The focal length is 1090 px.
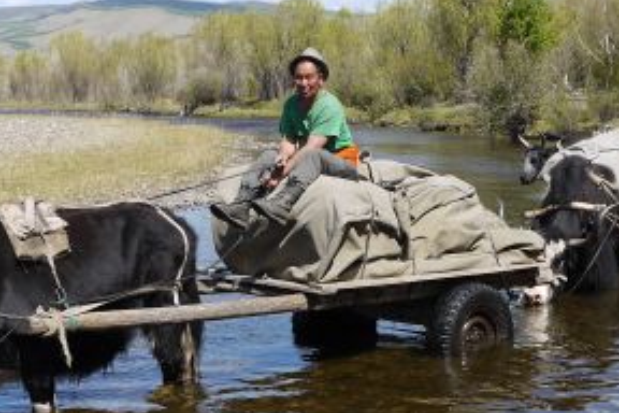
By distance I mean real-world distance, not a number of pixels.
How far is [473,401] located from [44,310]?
134 inches

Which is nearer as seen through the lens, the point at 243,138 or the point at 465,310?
the point at 465,310

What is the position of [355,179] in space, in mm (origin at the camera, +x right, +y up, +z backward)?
(407, 231, -9547)

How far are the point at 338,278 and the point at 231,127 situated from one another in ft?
238

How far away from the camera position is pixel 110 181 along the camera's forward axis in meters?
29.2

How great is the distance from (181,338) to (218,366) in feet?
3.57

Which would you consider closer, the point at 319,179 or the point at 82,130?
the point at 319,179

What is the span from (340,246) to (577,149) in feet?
22.6

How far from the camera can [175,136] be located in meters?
58.4

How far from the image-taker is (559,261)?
12725 mm

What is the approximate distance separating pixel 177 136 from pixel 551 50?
2334 centimetres

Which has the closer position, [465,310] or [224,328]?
[465,310]

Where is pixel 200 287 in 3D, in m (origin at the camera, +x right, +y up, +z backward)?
(-0.92, -0.69, -9.37)

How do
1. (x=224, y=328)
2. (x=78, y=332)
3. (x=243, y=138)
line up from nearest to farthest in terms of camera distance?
(x=78, y=332) < (x=224, y=328) < (x=243, y=138)

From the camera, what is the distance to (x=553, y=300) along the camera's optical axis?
1281 centimetres

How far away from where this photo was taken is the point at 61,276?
815 cm

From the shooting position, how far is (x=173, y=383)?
373 inches

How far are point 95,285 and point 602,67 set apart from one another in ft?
174

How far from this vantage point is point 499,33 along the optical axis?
7085cm

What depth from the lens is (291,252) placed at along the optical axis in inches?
358

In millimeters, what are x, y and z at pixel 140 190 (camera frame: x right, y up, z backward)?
(-4075, 372, -26982)

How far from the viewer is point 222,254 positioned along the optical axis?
9.49 m

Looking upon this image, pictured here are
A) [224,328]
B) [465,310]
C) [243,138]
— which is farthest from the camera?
[243,138]
